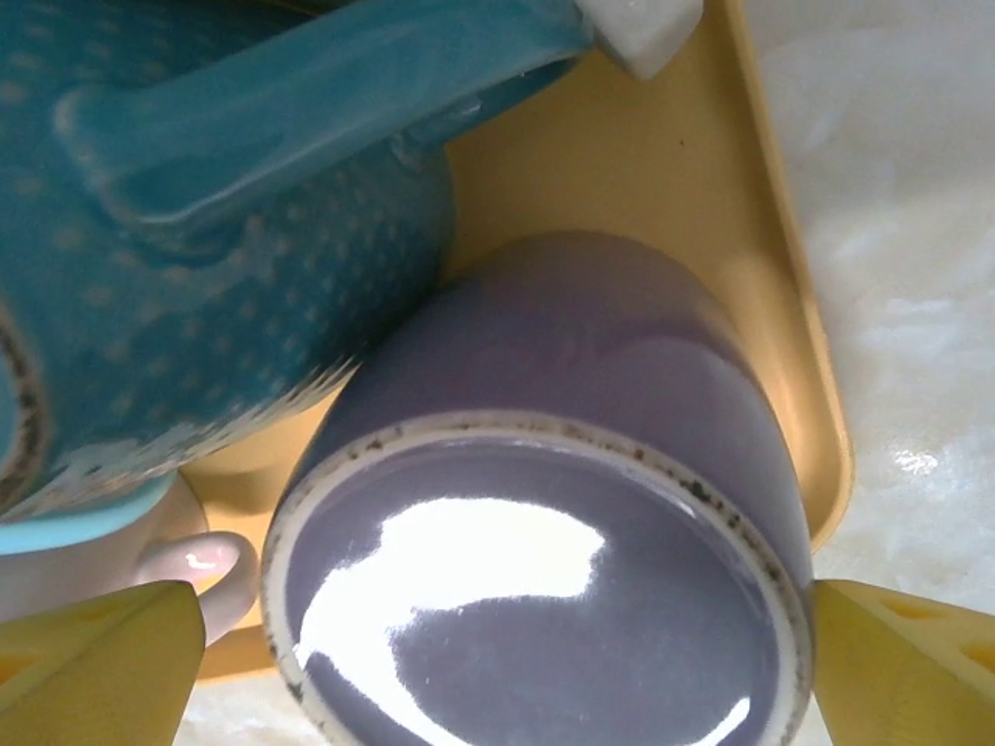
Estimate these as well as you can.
**Pushing the purple mug located at 544,513 in a straight line until it touches the teal dotted mug located at 201,235: which way does the purple mug located at 544,513 travel in the camera's view, left or right?**
left

**After a horizontal mirror of the image, is the teal dotted mug located at 201,235 found to the right or left of the purple mug located at 544,513?**
right

**Sweeping a ruler's edge top-to-bottom across the picture, which object does it meet first, the teal dotted mug located at 201,235 or the purple mug located at 544,513?**
the teal dotted mug

